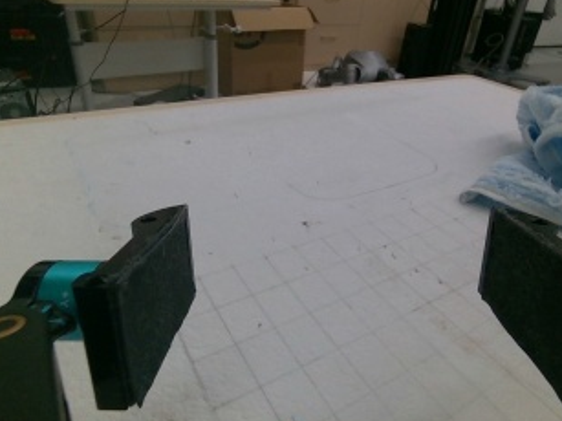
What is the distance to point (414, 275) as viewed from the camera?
8.73 inches

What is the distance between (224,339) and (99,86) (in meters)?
2.521

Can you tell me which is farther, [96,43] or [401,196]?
[96,43]

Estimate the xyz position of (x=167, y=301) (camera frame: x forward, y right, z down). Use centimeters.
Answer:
(8.4, -2.4, 1.9)

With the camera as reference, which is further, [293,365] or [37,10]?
[37,10]

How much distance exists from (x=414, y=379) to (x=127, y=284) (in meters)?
0.141

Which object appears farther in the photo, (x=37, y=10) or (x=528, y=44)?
(x=528, y=44)

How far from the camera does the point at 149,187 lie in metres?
0.288

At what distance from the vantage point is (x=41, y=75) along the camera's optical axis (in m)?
2.110

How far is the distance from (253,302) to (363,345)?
0.057m

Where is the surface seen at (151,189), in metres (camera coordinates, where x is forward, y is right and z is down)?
(0.286, -0.092, -0.015)

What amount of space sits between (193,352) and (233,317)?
0.026 m

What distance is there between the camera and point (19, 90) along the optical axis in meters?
1.409

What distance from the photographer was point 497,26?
320.9cm

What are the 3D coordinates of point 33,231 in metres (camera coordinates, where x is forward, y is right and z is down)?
(0.238, -0.145, 0.012)

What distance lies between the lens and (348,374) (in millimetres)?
167

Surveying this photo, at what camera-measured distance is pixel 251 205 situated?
0.902 feet

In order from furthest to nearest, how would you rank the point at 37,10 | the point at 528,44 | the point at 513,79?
the point at 528,44 > the point at 513,79 > the point at 37,10

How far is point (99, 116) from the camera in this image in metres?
0.400

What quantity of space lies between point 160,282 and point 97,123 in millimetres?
349

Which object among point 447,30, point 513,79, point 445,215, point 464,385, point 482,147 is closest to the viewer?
point 464,385

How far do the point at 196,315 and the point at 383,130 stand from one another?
0.298 meters

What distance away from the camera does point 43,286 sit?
0.077m
